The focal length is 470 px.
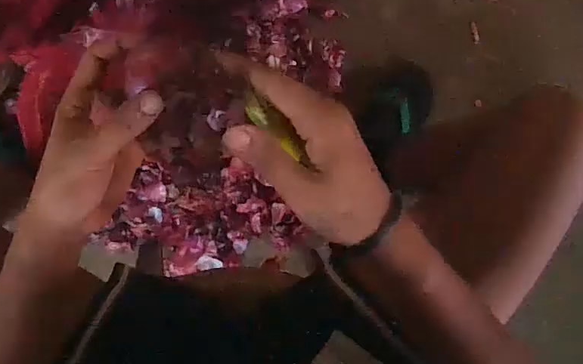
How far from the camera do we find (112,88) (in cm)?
29.5

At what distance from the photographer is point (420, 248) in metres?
0.310

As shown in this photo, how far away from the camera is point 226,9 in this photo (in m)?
0.724

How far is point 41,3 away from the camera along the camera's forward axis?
0.532 m

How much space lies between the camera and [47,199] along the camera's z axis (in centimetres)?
28.1

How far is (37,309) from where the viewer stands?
287 millimetres

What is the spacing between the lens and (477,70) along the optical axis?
2.940ft

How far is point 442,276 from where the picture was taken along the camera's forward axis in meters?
0.315
